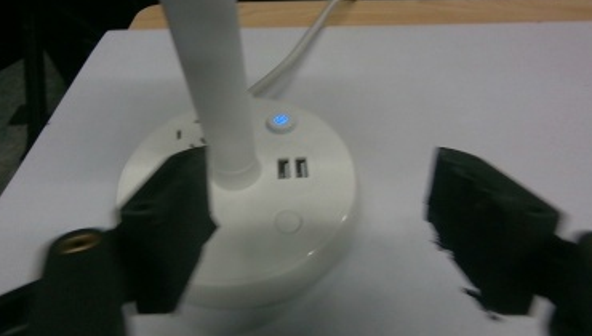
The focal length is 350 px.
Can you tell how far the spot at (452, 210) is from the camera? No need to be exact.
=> 9 centimeters
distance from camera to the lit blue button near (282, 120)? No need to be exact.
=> 19 centimeters
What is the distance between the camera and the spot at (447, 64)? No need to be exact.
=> 28 centimeters
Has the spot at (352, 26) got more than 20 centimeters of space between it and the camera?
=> yes
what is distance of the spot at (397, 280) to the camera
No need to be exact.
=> 17 centimeters
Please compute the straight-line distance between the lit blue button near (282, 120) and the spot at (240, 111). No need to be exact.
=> 6 centimeters
